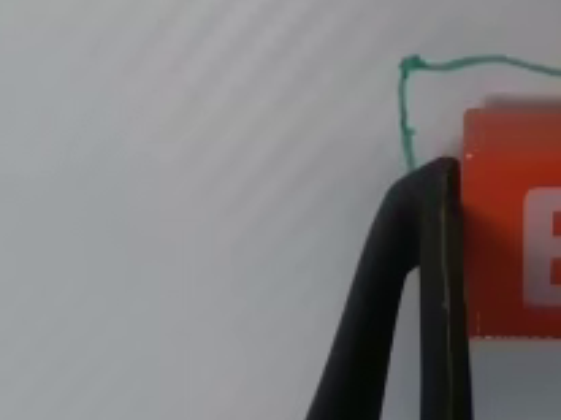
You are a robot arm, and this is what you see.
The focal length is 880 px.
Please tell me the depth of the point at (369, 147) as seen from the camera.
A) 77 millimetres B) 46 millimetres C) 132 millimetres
C
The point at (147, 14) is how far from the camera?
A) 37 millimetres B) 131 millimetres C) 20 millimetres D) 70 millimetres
B
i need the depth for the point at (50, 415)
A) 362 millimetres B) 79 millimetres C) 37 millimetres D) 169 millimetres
D
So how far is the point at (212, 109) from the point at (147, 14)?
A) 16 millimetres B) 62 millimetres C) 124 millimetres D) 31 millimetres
A
